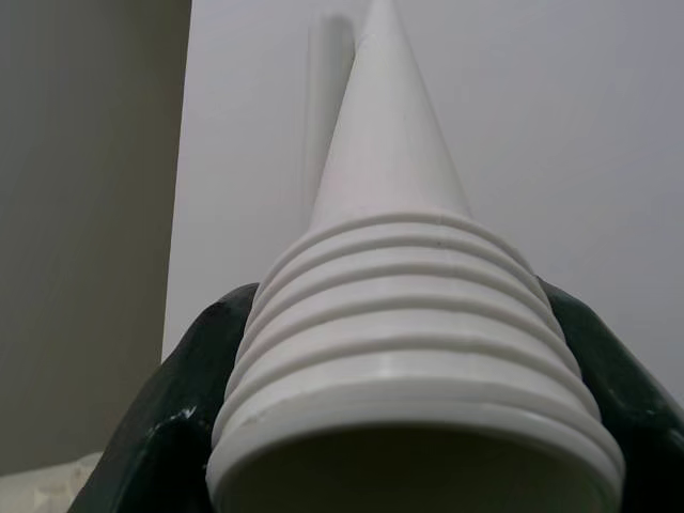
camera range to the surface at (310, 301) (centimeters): 6
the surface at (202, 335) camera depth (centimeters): 7
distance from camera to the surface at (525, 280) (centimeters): 6
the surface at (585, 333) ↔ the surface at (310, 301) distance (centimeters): 4
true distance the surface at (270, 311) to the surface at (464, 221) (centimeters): 3
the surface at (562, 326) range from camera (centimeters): 7
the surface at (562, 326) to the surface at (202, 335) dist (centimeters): 6
